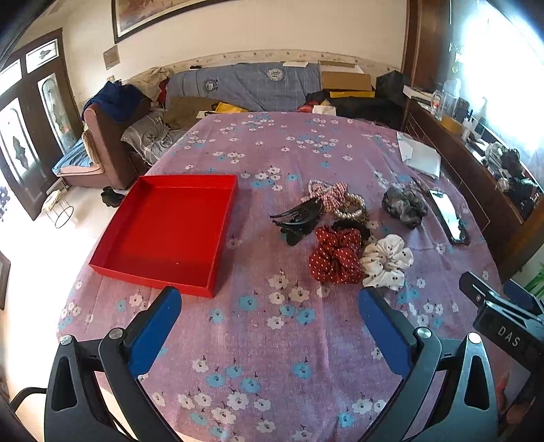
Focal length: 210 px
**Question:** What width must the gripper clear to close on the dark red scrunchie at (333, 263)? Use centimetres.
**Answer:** 6.7

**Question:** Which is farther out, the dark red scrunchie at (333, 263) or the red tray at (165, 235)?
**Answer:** red tray

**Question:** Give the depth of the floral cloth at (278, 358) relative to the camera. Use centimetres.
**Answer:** 21.7

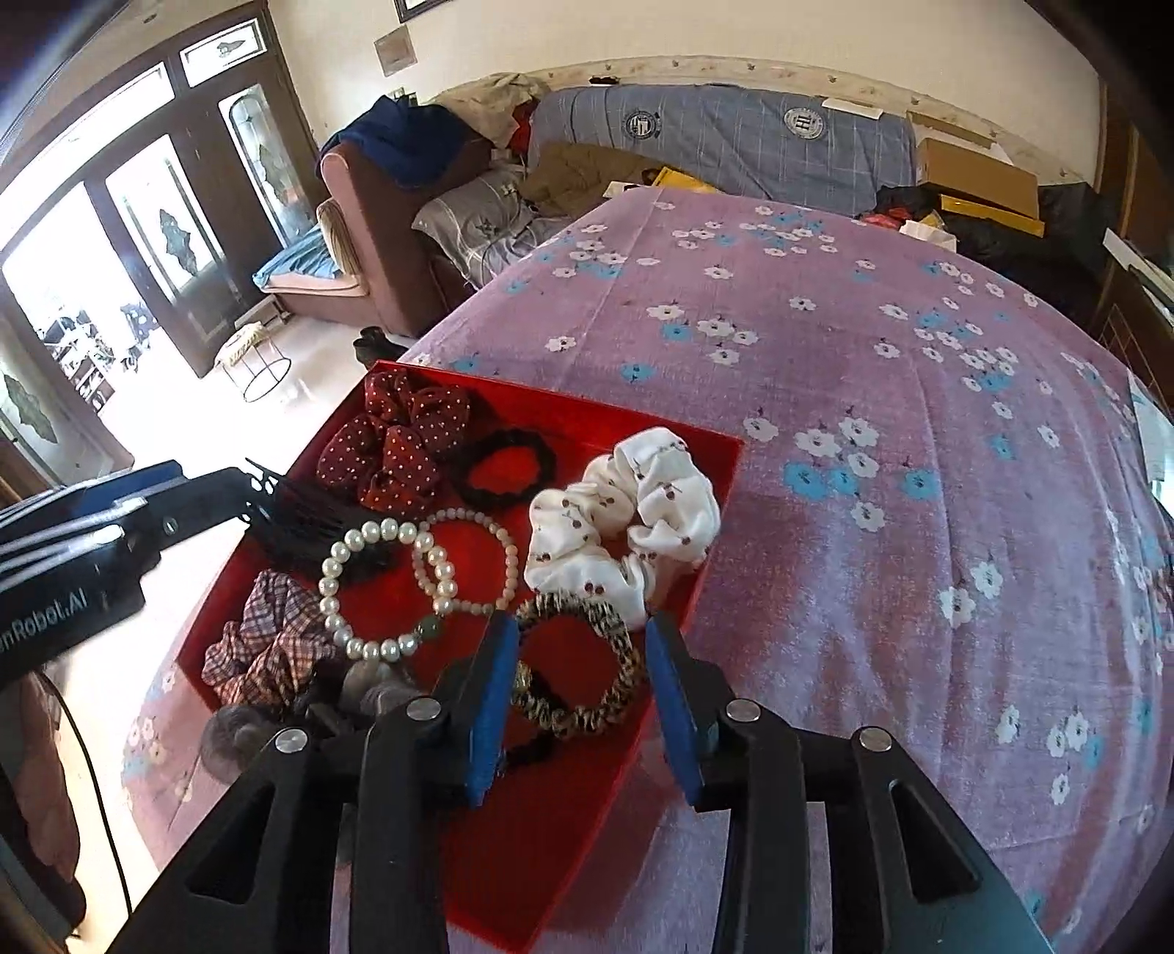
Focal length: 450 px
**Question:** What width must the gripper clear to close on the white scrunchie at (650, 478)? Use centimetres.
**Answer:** 8.0

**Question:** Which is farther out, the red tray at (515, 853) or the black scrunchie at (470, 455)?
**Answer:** black scrunchie

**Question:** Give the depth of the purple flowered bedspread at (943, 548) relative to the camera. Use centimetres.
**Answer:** 18.2

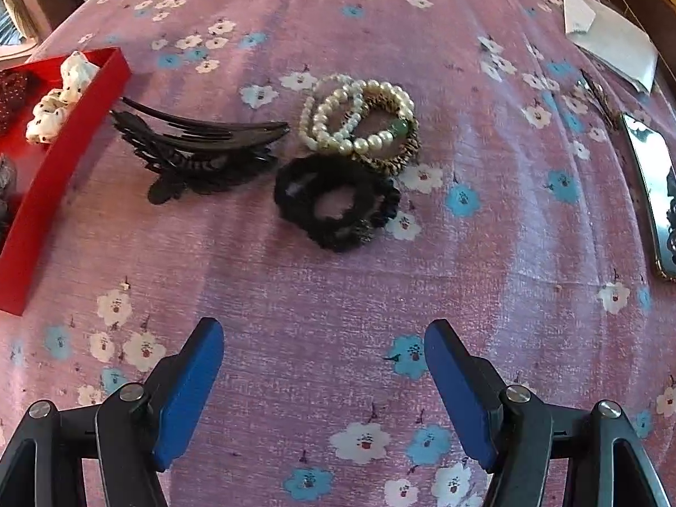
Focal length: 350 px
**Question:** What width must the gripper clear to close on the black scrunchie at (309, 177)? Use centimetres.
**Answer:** 6.6

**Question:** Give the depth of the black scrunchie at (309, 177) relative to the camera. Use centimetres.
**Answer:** 19.7

